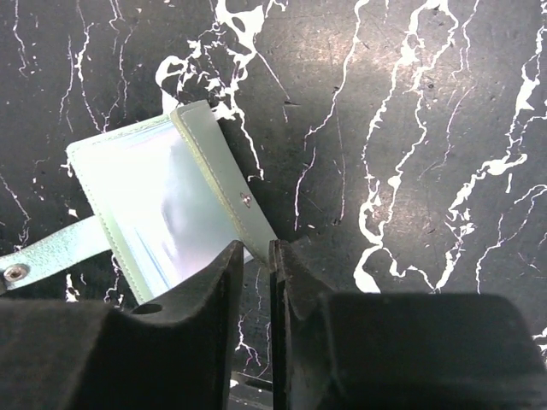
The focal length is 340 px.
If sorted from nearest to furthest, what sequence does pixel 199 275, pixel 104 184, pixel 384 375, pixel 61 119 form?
pixel 384 375 → pixel 199 275 → pixel 104 184 → pixel 61 119

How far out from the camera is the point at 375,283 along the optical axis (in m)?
0.221

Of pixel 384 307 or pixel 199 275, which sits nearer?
pixel 384 307

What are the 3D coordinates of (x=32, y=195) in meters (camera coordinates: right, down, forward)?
(-0.173, -0.009, 0.238)

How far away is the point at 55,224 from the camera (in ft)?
0.797

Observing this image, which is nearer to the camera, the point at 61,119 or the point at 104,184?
the point at 104,184

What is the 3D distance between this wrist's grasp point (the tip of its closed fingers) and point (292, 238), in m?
0.073

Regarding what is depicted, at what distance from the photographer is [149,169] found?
0.182 m

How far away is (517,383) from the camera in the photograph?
0.030 meters

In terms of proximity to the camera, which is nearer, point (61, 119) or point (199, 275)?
point (199, 275)

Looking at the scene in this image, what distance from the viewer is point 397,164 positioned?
19.6 centimetres

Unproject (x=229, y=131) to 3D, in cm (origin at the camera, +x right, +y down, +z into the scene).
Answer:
(-2.7, -4.7, 20.4)

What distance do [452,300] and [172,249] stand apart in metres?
0.173

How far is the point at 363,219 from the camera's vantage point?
20.9 centimetres

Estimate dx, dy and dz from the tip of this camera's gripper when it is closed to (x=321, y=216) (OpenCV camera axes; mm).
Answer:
(38, -12, 63)

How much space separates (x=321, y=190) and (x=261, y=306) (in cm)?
9.5

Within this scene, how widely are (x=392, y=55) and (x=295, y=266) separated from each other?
13.7 centimetres

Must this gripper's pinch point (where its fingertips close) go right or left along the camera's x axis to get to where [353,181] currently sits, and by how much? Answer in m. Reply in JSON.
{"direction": "right", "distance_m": 0.056}

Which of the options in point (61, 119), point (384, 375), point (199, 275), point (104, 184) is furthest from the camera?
point (61, 119)

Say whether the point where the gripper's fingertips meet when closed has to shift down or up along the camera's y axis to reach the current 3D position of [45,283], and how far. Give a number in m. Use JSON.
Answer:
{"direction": "down", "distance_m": 0.042}

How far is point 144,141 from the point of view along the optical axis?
0.184 metres

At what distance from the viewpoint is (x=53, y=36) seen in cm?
20.2

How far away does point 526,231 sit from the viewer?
197mm

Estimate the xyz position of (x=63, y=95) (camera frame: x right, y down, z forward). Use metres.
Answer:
(-0.134, -0.072, 0.212)

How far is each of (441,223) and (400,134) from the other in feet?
0.198

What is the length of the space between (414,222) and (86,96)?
21.9 centimetres

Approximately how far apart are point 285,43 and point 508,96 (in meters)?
0.124
